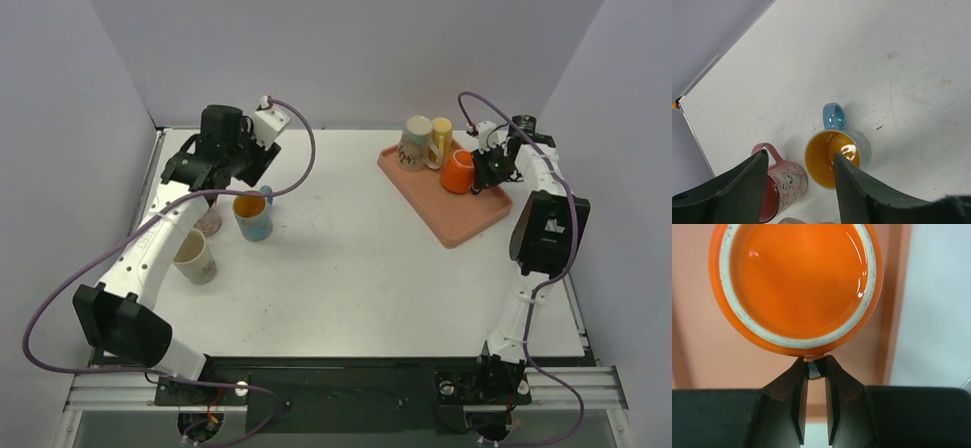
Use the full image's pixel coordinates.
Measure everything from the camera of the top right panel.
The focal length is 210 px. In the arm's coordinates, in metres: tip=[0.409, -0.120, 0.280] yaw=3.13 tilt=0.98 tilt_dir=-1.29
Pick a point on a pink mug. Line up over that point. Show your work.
Pink mug: at (782, 184)
Going straight down, the gripper lands at: (862, 146)
Offset right in the image ≈ -0.110 m
Offset up in the image ≈ -0.061 m
Image right, in the arm's axes = (cos(yaw), sin(yaw)) = (cos(3.13), sin(3.13)) = (-1.000, 0.012)
Image up, in the arm's axes = (-sin(yaw), cos(yaw)) = (-0.012, -1.000)
Move = offset right × image right + offset up × image up = -0.110 × (-1.000, 0.012) + (-0.061) × (-0.012, -1.000) = (0.111, 0.060) m
New position = tip + move = (0.409, -0.120) + (0.111, 0.060) = (0.520, -0.060) m
Length of the move = √(0.111² + 0.060²) = 0.126 m
Lined up before the move (within 0.02 m)? 0.126 ≥ 0.02, so no
